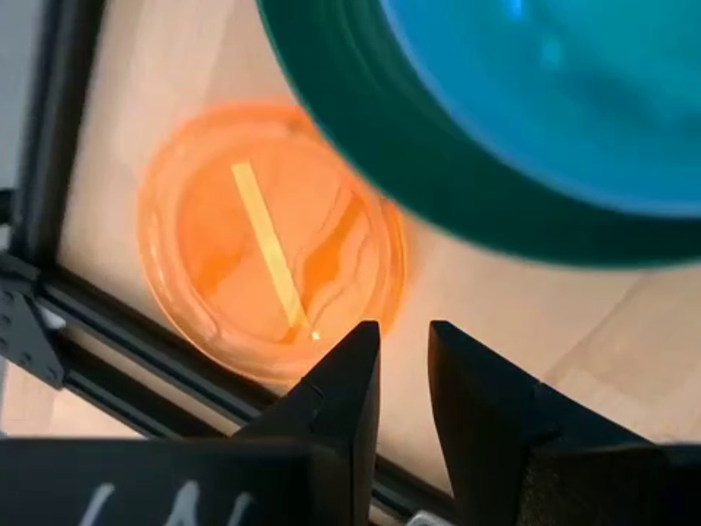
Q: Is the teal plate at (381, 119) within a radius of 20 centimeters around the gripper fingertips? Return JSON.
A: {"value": true}
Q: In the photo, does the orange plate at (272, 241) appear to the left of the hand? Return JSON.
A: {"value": true}
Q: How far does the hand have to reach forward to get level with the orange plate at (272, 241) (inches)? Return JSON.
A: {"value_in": 6}
